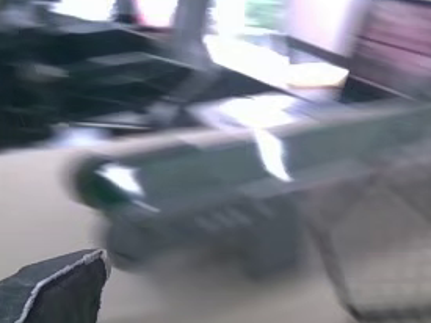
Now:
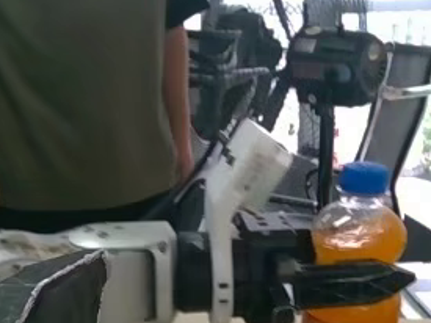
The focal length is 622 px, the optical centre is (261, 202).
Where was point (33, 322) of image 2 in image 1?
on the gripper
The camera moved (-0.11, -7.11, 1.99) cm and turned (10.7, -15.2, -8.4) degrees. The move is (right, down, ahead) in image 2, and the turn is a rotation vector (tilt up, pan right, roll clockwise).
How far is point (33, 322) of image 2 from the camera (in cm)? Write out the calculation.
Same point in image 1: it moves with the camera, so can't triangulate
Depth ≈ 7.3 cm
